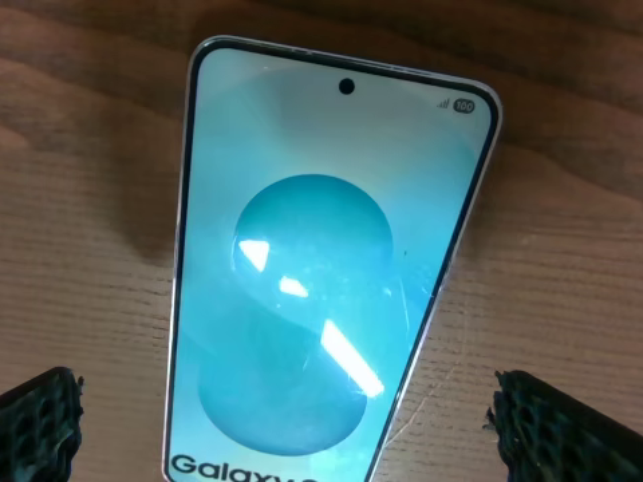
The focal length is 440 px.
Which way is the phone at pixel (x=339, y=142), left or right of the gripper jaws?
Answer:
The answer is right.
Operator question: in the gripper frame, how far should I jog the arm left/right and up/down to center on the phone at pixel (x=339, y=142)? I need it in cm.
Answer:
Move 1 cm right and 5 cm up.
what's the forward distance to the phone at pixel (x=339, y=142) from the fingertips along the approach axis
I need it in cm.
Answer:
Approx. 3 cm.
